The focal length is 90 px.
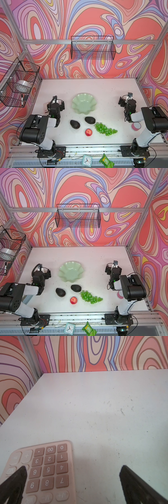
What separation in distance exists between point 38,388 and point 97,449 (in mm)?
296

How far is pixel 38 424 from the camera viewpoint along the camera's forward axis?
8.98 inches

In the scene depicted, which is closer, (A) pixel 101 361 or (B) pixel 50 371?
(A) pixel 101 361

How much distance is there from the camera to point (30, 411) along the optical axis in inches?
10.26

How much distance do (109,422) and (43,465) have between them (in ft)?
0.522

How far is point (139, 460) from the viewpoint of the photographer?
6.83 inches

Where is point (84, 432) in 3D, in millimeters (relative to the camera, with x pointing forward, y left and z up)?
(210, 0, -25)

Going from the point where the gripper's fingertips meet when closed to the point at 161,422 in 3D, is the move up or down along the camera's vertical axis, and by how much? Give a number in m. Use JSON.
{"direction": "up", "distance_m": 0.045}

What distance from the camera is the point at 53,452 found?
0.544 ft

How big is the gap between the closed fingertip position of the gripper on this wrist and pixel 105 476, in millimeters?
86

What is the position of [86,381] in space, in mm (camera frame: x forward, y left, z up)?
(346, -7, 133)

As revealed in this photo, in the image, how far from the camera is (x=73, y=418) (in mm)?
237

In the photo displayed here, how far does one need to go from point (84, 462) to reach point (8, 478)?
122 mm

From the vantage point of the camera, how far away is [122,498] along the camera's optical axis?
14.1cm

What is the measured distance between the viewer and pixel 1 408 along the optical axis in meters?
0.286

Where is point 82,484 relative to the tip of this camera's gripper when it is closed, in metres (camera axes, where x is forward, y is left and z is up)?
(0.057, -0.009, -0.045)

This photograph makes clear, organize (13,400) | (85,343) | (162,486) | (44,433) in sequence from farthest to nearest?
(85,343) > (13,400) > (44,433) > (162,486)

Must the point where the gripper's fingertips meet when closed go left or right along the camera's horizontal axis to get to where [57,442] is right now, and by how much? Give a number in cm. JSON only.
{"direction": "left", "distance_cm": 4.1}

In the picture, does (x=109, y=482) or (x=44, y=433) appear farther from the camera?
(x=44, y=433)

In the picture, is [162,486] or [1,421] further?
[1,421]

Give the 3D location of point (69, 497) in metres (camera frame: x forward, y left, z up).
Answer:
(0.122, 0.020, -0.093)

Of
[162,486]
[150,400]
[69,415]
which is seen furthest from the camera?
[150,400]

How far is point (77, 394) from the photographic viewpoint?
300mm

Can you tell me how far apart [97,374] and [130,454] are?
300mm

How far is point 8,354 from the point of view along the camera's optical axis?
11.62 inches

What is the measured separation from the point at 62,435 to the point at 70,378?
9.66 inches

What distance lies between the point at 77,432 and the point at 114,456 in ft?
0.272
